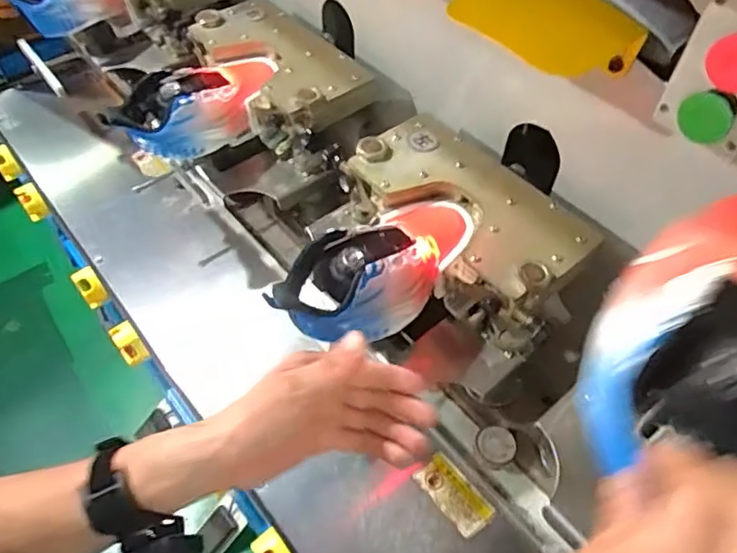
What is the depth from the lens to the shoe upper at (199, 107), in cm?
78.6
